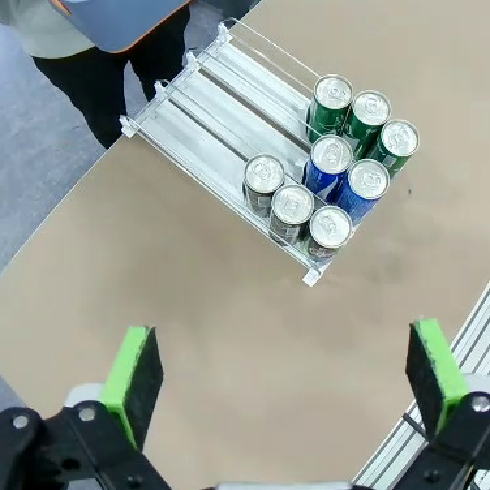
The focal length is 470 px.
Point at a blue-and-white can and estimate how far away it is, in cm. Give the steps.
Pixel: (330, 159)
Opposite edges: (311, 155), (341, 175)
Size in the image = sqrt((341 - 311)**2 + (175 - 155)**2) = 36 px
Real size ~ 4.4 cm
Distance = focal length * real size / size in the image = 470 * 4.4 / 36 = 57.4 cm
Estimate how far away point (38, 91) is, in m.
1.690
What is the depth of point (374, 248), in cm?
67.9
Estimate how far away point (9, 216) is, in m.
1.522
